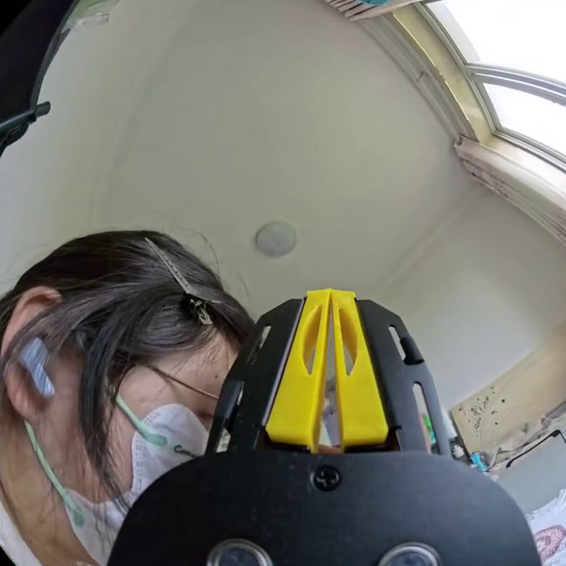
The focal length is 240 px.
point (439, 250) observed depth = 3.45 meters
point (332, 151) observed depth = 2.45 meters
point (527, 410) observed depth = 1.53 meters
